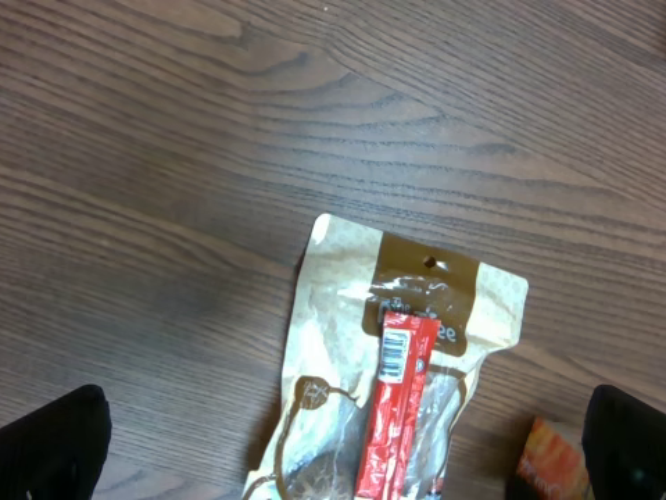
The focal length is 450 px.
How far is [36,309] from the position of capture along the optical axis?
266 mm

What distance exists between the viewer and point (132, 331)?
276 mm

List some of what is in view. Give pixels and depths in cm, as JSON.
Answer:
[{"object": "red label strip", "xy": [410, 364], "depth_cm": 26.6}]

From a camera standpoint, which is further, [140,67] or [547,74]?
[547,74]

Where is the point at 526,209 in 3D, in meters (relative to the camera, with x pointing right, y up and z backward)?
(0.130, 0.028, -0.301)

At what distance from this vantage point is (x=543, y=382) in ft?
1.072

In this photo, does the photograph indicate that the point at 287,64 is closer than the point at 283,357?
Yes

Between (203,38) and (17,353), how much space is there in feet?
0.705

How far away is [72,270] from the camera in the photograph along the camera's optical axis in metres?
0.265

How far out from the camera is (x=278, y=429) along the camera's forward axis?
280mm

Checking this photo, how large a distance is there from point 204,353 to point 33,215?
126 millimetres

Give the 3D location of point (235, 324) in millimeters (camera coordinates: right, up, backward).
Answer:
(-61, -47, -285)

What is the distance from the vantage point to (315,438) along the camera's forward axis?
284 mm

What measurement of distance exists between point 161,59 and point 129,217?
92 millimetres

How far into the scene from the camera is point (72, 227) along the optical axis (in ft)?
0.856

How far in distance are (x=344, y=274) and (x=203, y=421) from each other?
0.440 feet

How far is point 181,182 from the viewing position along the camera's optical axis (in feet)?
0.871

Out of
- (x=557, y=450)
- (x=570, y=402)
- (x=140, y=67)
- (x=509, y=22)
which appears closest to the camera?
(x=140, y=67)
